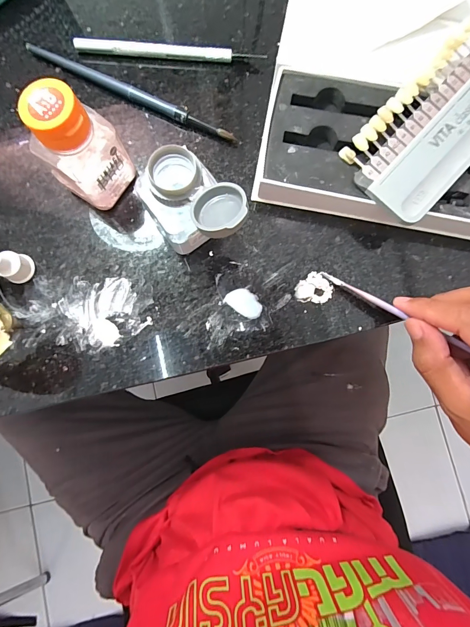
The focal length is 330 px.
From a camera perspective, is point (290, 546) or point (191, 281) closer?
point (191, 281)

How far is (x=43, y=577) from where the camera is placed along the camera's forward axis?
0.895 metres

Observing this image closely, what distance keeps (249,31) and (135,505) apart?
1.713ft

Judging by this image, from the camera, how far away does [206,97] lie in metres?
0.245

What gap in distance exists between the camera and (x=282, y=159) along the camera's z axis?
216 mm

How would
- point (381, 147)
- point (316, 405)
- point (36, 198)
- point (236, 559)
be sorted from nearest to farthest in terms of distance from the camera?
point (381, 147) < point (36, 198) < point (236, 559) < point (316, 405)

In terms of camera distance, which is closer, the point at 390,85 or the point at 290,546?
the point at 390,85

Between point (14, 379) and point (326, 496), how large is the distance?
12.80 inches

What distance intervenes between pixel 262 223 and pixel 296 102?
0.275ft

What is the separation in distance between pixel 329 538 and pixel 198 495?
14.3cm

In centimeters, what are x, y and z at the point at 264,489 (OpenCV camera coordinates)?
(3.2, 19.5, 36.3)

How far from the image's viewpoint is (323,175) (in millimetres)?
216

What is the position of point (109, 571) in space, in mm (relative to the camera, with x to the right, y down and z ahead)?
(-156, 320, 406)

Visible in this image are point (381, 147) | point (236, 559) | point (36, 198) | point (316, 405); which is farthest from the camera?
point (316, 405)

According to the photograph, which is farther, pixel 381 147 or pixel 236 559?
pixel 236 559

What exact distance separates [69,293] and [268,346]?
0.468 ft

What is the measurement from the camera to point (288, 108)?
0.723ft

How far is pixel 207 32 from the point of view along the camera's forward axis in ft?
0.821

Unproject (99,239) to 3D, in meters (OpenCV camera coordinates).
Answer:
(-0.096, -0.052, 0.232)

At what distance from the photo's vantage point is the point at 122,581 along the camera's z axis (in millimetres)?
390

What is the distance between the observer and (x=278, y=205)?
0.236 meters

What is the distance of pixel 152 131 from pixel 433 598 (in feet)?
1.310

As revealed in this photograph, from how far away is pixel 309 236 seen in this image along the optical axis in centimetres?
23.5
